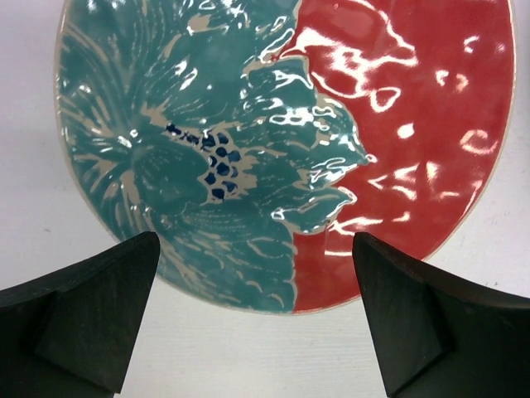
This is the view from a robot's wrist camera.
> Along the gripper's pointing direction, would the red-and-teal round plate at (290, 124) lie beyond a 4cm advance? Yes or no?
Yes.
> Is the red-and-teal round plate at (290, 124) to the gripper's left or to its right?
It's right for the red-and-teal round plate at (290, 124).
